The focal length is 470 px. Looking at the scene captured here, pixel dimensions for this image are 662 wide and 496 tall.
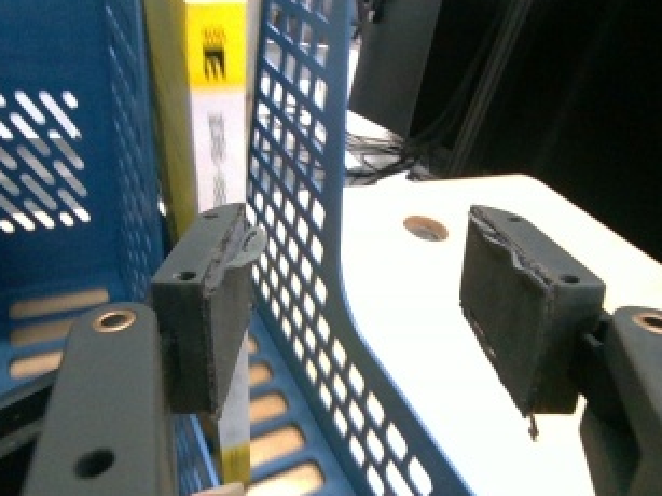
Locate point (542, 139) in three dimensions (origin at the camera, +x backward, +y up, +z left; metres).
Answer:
(-1.497, 0.349, -0.676)

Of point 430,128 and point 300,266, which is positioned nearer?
point 300,266

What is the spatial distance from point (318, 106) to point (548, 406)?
17.4 centimetres

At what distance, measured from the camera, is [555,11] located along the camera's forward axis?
1363mm

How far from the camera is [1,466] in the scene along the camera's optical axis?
0.061 m

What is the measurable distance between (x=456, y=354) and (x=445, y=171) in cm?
149.8

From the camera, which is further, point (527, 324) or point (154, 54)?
point (154, 54)

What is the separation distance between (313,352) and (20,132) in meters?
0.200

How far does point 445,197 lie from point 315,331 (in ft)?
1.113

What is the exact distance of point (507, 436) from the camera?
29.7 cm

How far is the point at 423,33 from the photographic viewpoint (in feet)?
5.547

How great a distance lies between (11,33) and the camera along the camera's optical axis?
22.2 cm

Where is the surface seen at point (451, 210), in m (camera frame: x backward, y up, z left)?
(-0.525, 0.042, -0.135)

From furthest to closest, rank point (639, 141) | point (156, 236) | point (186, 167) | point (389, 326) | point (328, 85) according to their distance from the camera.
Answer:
point (639, 141)
point (389, 326)
point (328, 85)
point (156, 236)
point (186, 167)

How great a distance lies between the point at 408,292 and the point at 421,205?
0.503 ft

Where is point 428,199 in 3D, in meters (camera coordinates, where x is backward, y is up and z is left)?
(-0.533, 0.055, -0.110)

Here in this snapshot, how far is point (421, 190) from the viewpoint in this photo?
1.790 ft

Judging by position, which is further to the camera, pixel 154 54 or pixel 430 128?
pixel 430 128

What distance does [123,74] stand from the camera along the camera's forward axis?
201mm

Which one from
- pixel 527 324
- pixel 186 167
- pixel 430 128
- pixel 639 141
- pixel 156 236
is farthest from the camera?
pixel 430 128

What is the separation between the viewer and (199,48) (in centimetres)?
10.5

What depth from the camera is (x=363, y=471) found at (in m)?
0.233

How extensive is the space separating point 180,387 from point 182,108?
0.075 m
